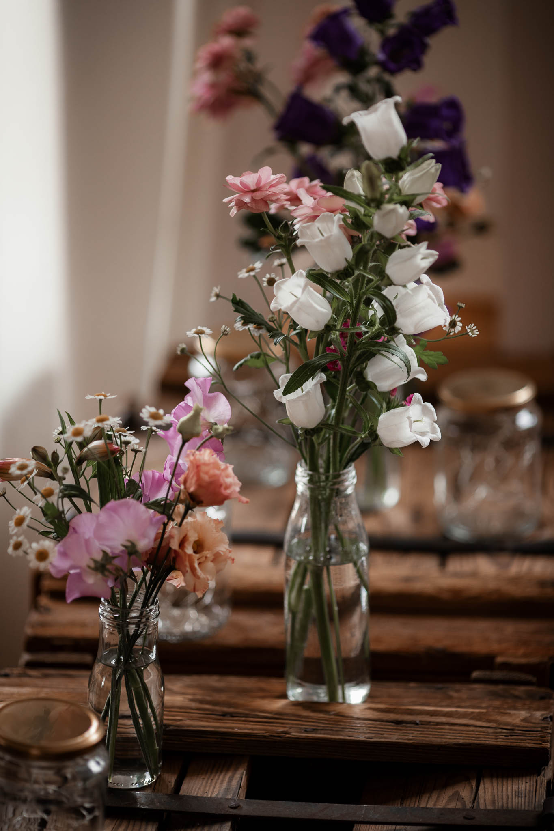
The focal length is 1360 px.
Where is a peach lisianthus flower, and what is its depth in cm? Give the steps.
Location: (199, 552)
Edges: (192, 591), (204, 513)
Apparent size = √((204 − 192)² + (591 − 513)²) = 79 px
Physical size ≈ 5.0 cm
Depth = focal length × physical size / apparent size = 1360 × 5.0 / 79 = 86.1 cm
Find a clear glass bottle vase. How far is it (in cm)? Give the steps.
Location: (326, 591)
Edges: (325, 474), (328, 700)
Apparent size = √((328 − 325)² + (700 − 474)²) = 226 px
Physical size ≈ 16.7 cm
Depth = focal length × physical size / apparent size = 1360 × 16.7 / 226 = 100.5 cm
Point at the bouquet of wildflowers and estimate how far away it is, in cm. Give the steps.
Location: (342, 325)
Edges: (330, 699), (359, 113)
Apparent size = √((359 − 330)² + (699 − 113)²) = 587 px
Physical size ≈ 38.8 cm
Depth = focal length × physical size / apparent size = 1360 × 38.8 / 587 = 89.9 cm
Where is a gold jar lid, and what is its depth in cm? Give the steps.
Location: (486, 390)
Edges: (438, 392), (536, 387)
Apparent size = √((536 − 438)² + (392 − 387)²) = 98 px
Physical size ≈ 10.5 cm
Depth = focal length × physical size / apparent size = 1360 × 10.5 / 98 = 145.7 cm
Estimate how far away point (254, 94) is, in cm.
136.5
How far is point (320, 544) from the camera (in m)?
0.995
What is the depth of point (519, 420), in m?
1.437
